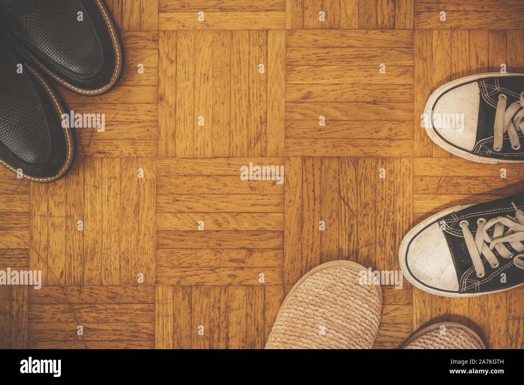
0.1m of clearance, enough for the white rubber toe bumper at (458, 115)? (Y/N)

Y

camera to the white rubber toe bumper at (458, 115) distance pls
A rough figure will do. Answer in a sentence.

Seen from the camera, the white rubber toe bumper at (458, 115) lies at a depth of 0.44m.

